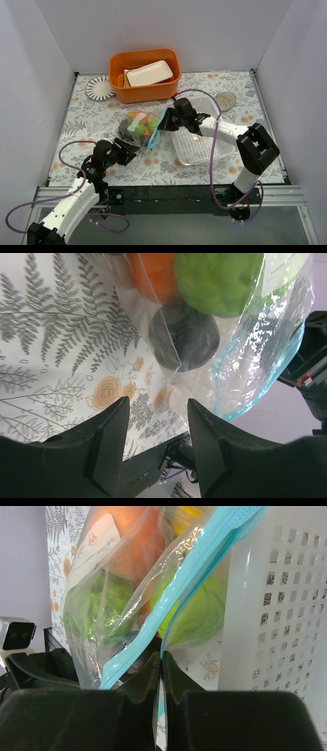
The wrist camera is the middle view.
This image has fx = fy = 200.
Operator: Is the dark plum at 186,337 positioned to the left or right of the gripper in this frame?
Robot: Right.
Operator: Along the tool's pointing axis, how far past the tip is the dark plum at 186,337?
Robot: 3.2 centimeters.
